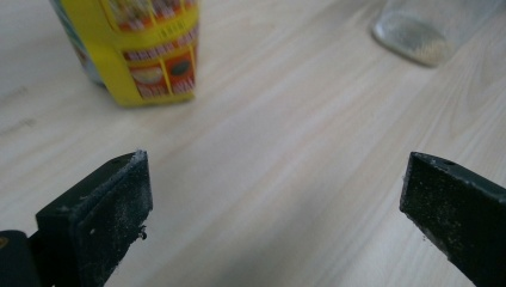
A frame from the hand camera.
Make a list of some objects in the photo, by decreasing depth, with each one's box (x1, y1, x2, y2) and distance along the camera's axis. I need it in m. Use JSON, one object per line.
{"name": "clear glass jar", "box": [372, 0, 502, 66], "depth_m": 0.252}
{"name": "yellow food package", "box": [51, 0, 199, 106], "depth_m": 0.125}

